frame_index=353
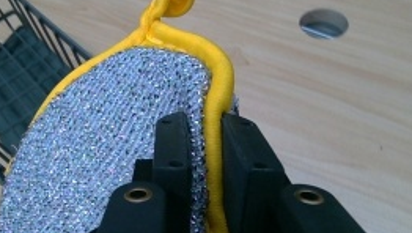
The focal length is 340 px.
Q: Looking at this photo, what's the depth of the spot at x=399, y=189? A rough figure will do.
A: 269 mm
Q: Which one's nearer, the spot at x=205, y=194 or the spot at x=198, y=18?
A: the spot at x=205, y=194
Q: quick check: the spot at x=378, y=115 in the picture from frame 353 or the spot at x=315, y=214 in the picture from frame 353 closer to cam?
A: the spot at x=315, y=214 in the picture from frame 353
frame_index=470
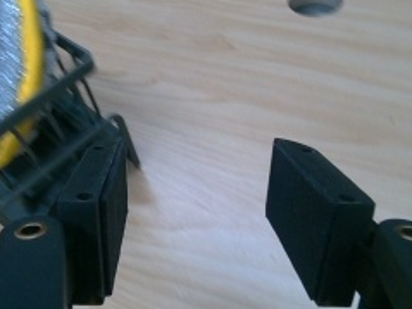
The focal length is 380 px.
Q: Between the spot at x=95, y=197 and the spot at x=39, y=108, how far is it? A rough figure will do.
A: 126 mm
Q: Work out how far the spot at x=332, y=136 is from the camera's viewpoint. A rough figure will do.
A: 272 mm
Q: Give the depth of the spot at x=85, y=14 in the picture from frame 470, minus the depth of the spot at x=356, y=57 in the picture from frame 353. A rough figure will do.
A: 54 mm
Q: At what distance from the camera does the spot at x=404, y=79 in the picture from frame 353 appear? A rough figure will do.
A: 331 mm
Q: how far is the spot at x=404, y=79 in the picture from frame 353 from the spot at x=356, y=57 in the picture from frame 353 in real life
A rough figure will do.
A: 47 mm
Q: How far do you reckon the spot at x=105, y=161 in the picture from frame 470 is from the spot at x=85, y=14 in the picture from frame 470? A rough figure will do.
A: 370 mm
